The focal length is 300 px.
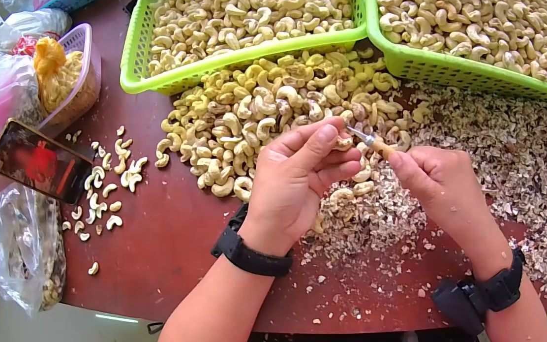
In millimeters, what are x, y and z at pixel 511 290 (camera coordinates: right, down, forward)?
(214, 99, 193)

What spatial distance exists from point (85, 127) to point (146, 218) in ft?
0.753

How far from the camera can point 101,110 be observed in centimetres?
46.0

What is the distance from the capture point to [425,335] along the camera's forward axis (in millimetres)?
342

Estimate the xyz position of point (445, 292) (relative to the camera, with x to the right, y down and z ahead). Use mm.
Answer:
(167, 114, 243)

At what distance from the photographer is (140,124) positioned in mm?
423

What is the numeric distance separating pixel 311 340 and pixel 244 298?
0.147 m

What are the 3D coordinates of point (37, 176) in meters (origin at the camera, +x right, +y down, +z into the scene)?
(-0.344, -0.009, 0.344)

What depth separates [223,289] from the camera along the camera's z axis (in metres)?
0.259

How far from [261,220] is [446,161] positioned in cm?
16.0

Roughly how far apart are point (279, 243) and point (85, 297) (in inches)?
12.96

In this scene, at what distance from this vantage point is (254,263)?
0.831 ft

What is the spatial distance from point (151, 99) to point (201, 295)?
0.313 m

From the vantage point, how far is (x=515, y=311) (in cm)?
19.4

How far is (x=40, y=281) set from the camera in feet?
0.986

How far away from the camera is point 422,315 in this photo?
273 mm

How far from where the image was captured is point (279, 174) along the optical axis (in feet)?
0.816
